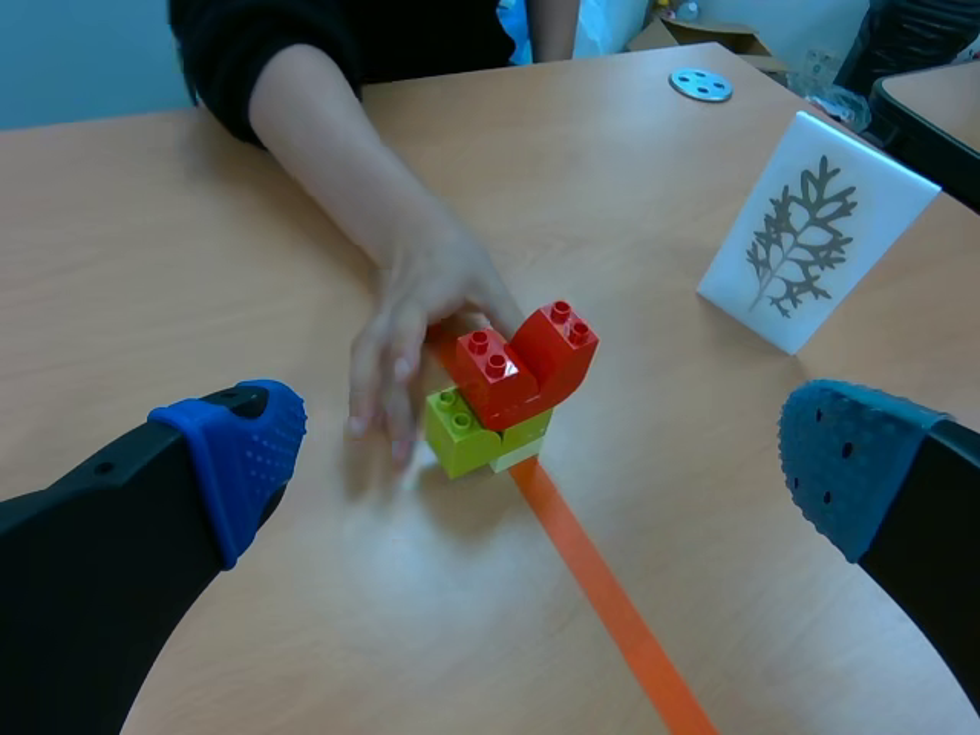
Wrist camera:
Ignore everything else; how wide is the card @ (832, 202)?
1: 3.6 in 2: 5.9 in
1
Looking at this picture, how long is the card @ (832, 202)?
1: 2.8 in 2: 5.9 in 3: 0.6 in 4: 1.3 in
2
